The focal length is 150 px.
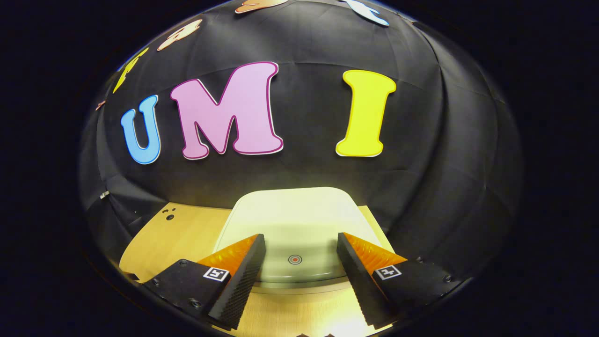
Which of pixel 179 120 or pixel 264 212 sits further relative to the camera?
pixel 179 120

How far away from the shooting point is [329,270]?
0.408 feet

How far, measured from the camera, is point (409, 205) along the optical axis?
561mm

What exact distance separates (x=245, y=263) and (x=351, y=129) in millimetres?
420

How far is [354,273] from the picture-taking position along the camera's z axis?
79 millimetres

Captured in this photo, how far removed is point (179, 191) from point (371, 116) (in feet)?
2.85

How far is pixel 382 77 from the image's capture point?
29.0 centimetres

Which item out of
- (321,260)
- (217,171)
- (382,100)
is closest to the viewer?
(321,260)

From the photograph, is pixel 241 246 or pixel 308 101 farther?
pixel 308 101

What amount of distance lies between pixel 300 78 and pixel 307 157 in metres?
0.26

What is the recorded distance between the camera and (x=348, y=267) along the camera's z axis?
95 millimetres

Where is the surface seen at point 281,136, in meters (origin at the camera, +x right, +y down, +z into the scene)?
(-0.049, -0.117, 0.407)

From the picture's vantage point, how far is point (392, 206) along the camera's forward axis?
1.974 ft

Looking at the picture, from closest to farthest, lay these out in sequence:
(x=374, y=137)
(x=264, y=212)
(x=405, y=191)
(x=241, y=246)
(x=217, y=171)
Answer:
(x=241, y=246)
(x=264, y=212)
(x=374, y=137)
(x=217, y=171)
(x=405, y=191)

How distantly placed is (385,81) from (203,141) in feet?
1.91

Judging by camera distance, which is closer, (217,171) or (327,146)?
(327,146)

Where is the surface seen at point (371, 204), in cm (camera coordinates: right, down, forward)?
(33.0, 16.4, 62.3)

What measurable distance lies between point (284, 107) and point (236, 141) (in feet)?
0.59

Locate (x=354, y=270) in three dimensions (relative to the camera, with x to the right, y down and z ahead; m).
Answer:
(0.040, 0.081, 0.082)

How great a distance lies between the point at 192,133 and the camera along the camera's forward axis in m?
0.37

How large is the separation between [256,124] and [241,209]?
26.4cm

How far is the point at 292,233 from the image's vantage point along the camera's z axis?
0.18m

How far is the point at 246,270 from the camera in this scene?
0.260 feet
